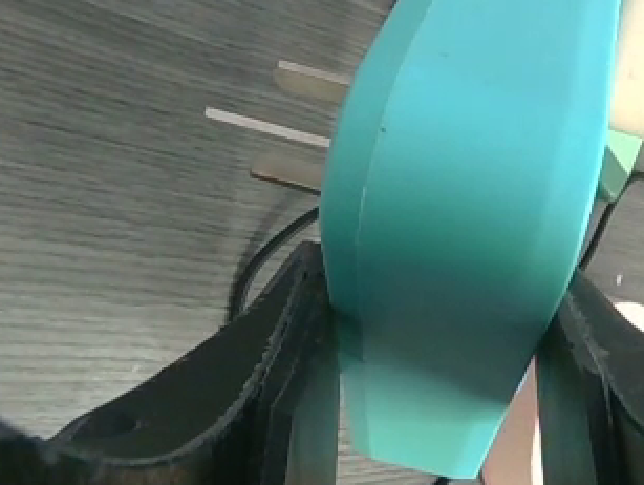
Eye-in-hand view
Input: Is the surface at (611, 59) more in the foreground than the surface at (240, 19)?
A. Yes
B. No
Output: A.
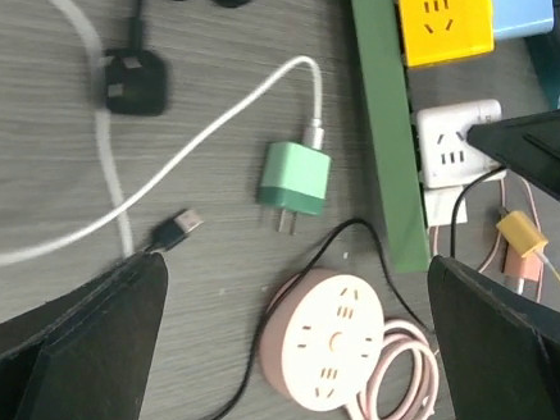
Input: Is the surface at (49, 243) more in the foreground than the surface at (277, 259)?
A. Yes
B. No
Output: A.
